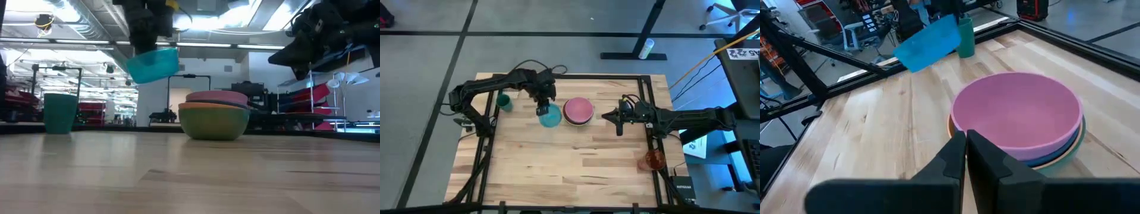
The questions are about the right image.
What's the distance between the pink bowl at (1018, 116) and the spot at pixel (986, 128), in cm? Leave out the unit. 5.1
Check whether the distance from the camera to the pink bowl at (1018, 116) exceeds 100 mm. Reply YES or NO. YES
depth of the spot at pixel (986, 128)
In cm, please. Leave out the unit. 29.4
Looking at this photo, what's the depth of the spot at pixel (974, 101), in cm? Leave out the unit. 29.5
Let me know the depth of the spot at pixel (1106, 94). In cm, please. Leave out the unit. 32.8
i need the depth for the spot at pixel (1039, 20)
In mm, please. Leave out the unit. 2687
